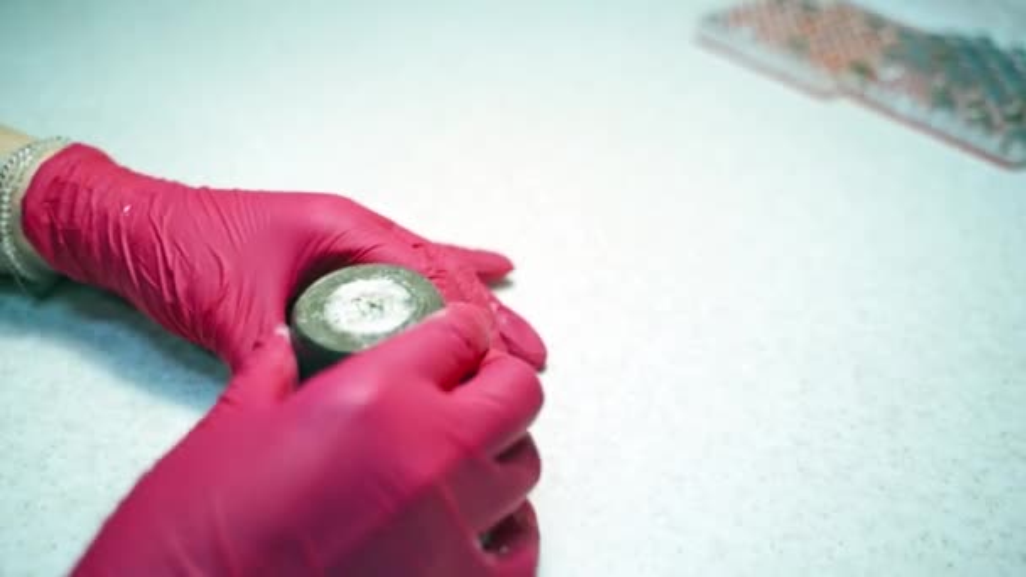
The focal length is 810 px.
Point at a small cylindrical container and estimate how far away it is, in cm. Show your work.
Location: (356, 312)
Edges: (292, 339), (431, 282)
Size in the image = √((431 - 292)² + (339 - 282)²) = 150 px
Physical size ≈ 4.4 cm
Distance = focal length · physical size / size in the image = 810 · 4.4 / 150 = 23.8 cm
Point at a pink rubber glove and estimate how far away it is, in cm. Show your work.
Location: (230, 252)
Edges: (22, 216), (539, 338)
Size in the image = √((539 - 22)² + (338 - 216)²) = 531 px
Physical size ≈ 19.1 cm
Distance = focal length · physical size / size in the image = 810 · 19.1 / 531 = 29.1 cm
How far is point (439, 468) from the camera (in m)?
0.211
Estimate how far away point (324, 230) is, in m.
0.286
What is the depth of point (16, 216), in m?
0.310
